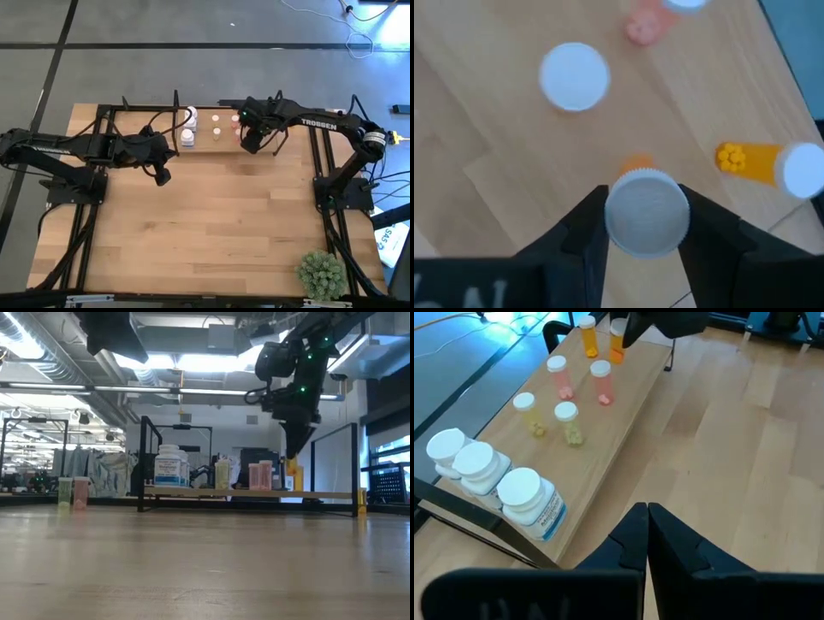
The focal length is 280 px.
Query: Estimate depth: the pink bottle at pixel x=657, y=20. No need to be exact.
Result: 16cm
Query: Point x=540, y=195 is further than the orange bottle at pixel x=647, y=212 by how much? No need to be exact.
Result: 8cm
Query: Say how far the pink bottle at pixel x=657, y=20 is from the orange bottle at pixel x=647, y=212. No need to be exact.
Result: 12cm
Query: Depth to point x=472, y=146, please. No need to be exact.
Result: 18cm
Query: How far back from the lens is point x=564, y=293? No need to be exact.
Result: 5cm
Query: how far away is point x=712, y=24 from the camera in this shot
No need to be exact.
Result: 17cm
